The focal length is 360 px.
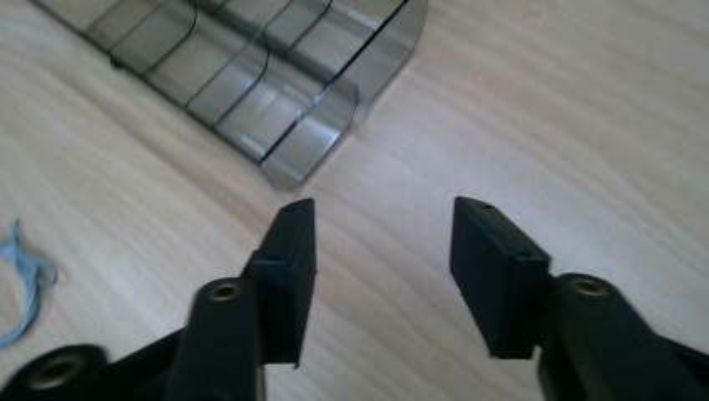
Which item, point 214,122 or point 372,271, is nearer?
point 372,271

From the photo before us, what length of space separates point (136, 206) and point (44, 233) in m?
0.05

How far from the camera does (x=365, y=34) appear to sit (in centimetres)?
20.7

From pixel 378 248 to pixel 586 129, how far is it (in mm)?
124

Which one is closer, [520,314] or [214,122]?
[520,314]

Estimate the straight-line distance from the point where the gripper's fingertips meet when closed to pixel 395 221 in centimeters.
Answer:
6.4

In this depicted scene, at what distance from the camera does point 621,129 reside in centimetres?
18.6

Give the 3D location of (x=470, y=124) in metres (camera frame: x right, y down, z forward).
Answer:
(0.060, -0.039, 0.188)

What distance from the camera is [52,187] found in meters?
0.19

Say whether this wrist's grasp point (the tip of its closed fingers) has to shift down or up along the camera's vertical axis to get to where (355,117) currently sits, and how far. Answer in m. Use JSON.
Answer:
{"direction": "up", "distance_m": 0.050}

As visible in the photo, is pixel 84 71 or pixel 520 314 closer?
pixel 520 314

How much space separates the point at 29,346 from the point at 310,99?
0.18m

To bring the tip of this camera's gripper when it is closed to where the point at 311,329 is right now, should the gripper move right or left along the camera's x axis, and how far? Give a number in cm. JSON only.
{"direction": "left", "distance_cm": 2.8}

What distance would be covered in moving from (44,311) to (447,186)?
0.20 m

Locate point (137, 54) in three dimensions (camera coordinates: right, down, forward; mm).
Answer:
(-128, -86, 214)

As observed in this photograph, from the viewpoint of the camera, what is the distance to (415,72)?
19.9 centimetres

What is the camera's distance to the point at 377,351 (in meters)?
0.16

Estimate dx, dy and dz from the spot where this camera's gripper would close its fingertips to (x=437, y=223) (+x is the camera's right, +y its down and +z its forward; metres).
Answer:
(0.031, 0.004, 0.061)

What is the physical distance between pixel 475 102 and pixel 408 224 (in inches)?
2.98

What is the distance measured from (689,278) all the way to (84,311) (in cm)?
27.8

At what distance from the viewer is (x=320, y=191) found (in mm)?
182

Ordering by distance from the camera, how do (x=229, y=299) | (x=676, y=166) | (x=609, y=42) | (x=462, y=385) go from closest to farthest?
(x=229, y=299) → (x=462, y=385) → (x=676, y=166) → (x=609, y=42)

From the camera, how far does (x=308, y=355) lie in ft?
0.53

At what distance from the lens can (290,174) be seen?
0.606 feet

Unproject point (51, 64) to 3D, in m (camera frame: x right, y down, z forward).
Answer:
(-0.182, -0.082, 0.217)

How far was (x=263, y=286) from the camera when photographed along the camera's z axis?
7.1 centimetres

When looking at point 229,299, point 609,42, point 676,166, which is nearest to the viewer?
point 229,299
